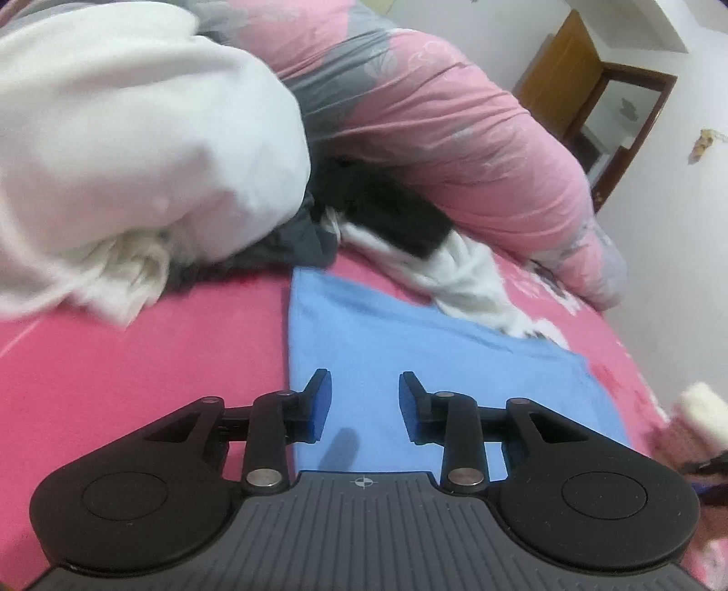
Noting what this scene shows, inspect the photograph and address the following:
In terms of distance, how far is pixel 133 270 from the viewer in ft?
0.616

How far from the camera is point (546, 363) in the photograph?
0.403 meters

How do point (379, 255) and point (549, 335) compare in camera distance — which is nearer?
point (379, 255)

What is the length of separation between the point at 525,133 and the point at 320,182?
377mm

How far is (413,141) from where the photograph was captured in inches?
17.35

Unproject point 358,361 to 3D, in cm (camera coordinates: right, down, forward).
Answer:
(-0.5, 4.3, 24.2)

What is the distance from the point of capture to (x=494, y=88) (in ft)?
1.433

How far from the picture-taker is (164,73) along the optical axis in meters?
0.137

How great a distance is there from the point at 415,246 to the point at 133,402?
0.293 m

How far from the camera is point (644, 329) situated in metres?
1.264

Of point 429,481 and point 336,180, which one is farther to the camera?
point 336,180

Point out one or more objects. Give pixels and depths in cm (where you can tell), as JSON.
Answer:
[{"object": "pink bed sheet", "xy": [137, 364], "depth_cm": 15.7}, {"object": "wooden door", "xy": [560, 68], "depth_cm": 161.6}, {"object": "white cuff", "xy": [701, 409]}, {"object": "blue garment", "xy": [410, 346], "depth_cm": 29.0}]

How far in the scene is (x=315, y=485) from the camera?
6.0 cm

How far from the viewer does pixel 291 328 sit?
9.21 inches

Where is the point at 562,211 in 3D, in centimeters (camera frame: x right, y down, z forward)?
(39.5, -18.0, 58.7)

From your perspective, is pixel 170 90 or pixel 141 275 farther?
pixel 141 275

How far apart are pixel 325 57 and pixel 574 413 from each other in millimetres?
521

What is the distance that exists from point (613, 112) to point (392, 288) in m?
2.985
